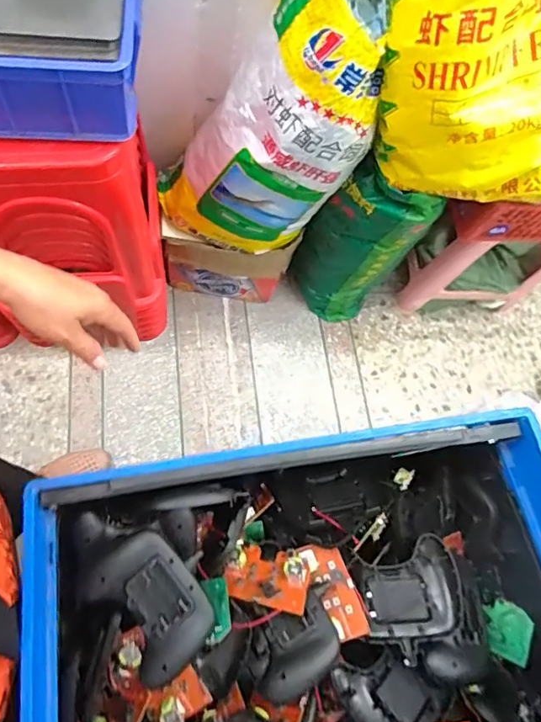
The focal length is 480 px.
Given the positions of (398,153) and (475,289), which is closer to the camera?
(398,153)

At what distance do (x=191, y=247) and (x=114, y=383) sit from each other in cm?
44.1

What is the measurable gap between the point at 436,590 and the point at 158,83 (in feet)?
3.298

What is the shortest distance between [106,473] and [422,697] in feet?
1.220

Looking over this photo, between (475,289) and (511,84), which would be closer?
(511,84)

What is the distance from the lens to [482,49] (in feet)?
2.216

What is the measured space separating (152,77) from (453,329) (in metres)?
1.112

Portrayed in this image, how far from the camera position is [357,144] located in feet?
2.787

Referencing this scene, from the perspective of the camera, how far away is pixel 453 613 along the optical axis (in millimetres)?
551

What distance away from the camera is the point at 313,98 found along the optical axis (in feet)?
2.500

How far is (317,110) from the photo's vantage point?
77.1 cm

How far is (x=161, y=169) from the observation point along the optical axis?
3.689ft

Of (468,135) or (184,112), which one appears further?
(184,112)

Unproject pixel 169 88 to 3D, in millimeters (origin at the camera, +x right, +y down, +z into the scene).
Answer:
(-225, -605, 975)

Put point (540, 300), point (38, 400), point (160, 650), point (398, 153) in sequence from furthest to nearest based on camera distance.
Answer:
point (540, 300)
point (38, 400)
point (398, 153)
point (160, 650)

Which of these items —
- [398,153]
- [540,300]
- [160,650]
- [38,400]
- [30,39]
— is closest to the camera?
[160,650]

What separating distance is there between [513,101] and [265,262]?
0.621m

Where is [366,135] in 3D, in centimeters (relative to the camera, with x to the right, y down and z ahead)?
(16.2, -40.4, 84.3)

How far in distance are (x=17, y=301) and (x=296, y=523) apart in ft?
1.225

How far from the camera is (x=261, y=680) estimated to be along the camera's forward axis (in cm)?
51.0

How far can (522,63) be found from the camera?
73.1 cm

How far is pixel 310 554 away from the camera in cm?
57.2

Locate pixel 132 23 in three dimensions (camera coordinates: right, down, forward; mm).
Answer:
(-181, -444, 560)
